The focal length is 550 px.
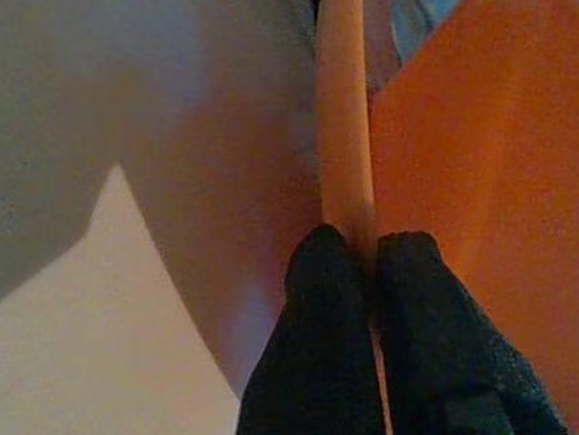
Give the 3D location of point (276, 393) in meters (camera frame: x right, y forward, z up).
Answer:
(-0.001, 0.064, -0.021)

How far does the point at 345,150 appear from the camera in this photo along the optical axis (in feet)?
0.30

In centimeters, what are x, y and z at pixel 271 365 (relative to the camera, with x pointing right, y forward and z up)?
(-0.2, 6.8, -1.8)

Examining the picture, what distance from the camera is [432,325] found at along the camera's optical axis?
2.71 inches

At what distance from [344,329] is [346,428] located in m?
0.01

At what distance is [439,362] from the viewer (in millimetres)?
64

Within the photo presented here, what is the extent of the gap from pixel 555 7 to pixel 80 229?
18.0cm

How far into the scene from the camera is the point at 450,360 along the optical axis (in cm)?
6.4

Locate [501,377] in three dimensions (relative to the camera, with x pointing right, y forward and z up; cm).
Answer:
(2.5, 6.2, -1.9)

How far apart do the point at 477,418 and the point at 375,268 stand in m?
0.03

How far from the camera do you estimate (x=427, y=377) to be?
0.06 metres

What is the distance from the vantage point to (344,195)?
0.300ft

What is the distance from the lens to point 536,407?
61 millimetres

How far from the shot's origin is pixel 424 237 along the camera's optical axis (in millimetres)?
87

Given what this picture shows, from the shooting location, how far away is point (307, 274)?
79 mm
